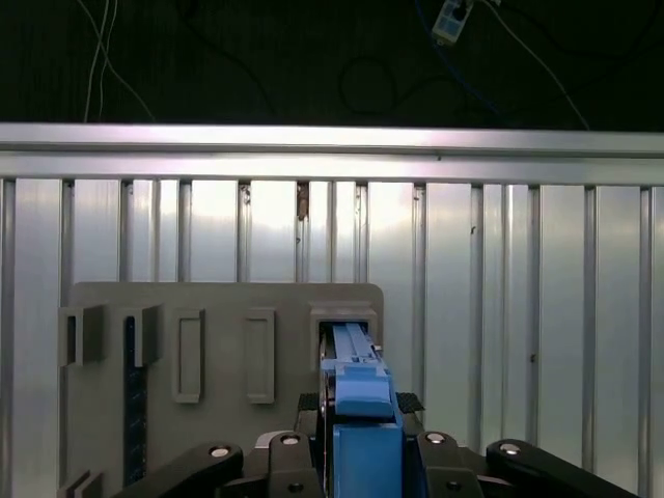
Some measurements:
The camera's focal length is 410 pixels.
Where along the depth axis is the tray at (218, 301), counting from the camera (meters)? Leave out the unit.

0.269

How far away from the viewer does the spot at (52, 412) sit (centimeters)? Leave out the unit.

27.6

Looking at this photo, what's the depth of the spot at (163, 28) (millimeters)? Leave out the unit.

1097

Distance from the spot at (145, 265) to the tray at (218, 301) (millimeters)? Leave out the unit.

58

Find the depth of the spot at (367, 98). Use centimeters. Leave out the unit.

110.1

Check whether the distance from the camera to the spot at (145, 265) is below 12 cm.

no

